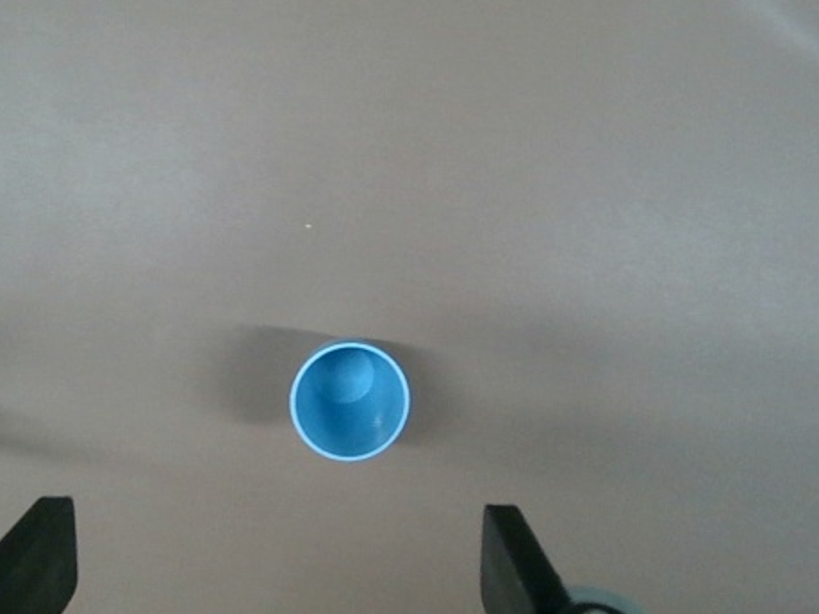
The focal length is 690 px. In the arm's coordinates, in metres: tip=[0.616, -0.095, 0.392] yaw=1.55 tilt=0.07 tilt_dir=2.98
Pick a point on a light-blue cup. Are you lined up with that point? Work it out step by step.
Light-blue cup: pixel (350, 389)
Going straight down, the gripper lands at: (306, 350)
Offset right in the picture ≈ 0.035 m
Offset up in the picture ≈ -0.031 m
Picture right, in the arm's axes = (cos(yaw), sin(yaw)) = (cos(1.55), sin(1.55)) = (0.021, 1.000)
Picture up, in the arm's axes = (-sin(yaw), cos(yaw)) = (-1.000, 0.021)
Move = offset right × picture right + offset up × picture up = 0.035 × (0.021, 1.000) + (-0.031) × (-1.000, 0.021) = (0.032, 0.034) m
Target = tip + move = (0.616, -0.095) + (0.032, 0.034) = (0.648, -0.061) m
Length of the move = √(0.032² + 0.034²) = 0.047 m
Lined up (within 0.02 m)? 0.047 ≥ 0.02, so no
